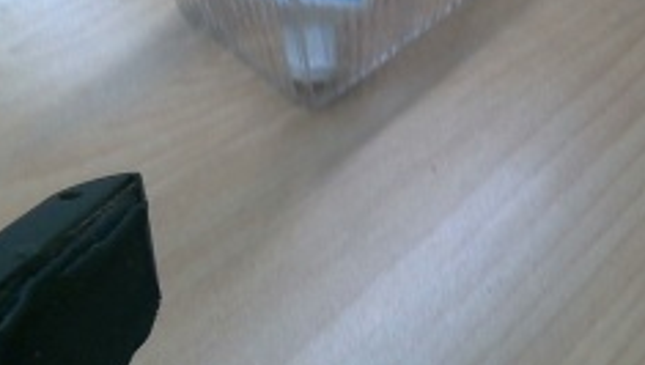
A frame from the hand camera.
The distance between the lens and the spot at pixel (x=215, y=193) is 19.3 cm.
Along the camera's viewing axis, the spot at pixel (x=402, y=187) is 18.7 cm out.
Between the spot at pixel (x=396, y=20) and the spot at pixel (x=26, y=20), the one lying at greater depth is the spot at pixel (x=26, y=20).
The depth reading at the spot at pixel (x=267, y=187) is 19.2 cm.
